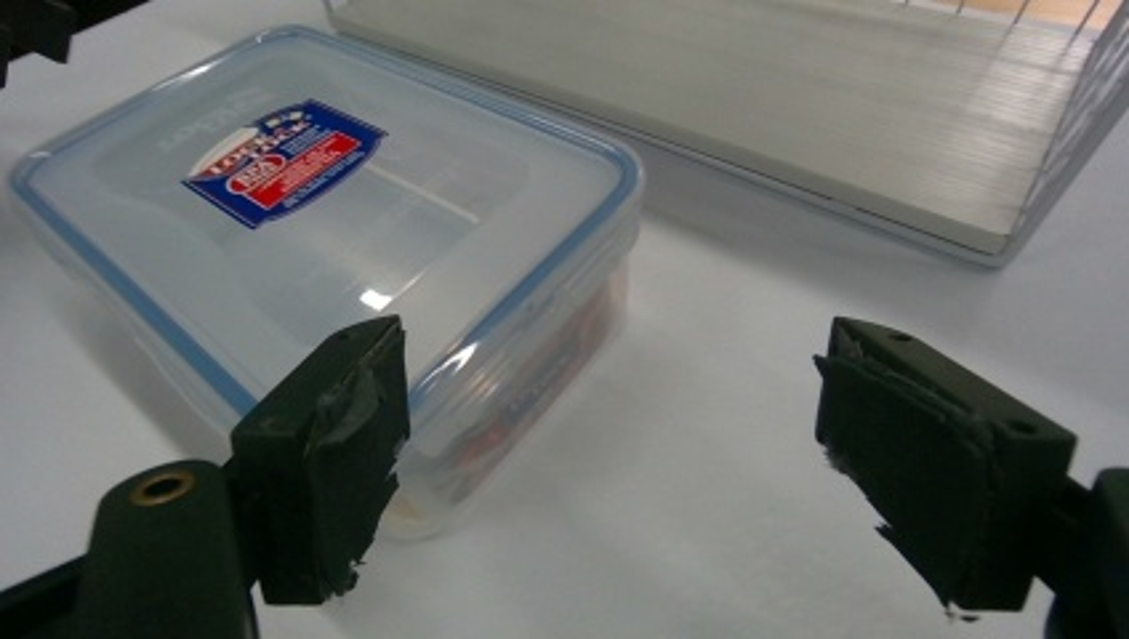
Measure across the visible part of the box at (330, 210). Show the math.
True size ≈ 18.9 cm
Opposite edges: (173, 78), (551, 398)
Size in pixels = √((551 - 173)² + (398 - 78)²) = 495 px
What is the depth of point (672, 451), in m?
0.187
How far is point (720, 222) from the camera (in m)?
0.245
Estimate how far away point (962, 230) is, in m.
0.215
